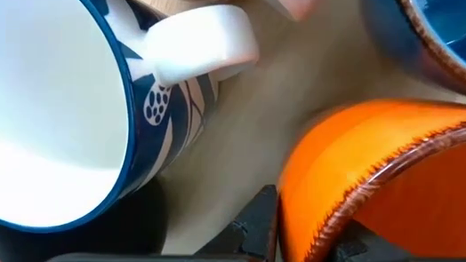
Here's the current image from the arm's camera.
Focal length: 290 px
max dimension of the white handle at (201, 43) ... 0.029 meters
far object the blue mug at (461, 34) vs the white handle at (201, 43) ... The blue mug
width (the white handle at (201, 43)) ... 0.016 meters
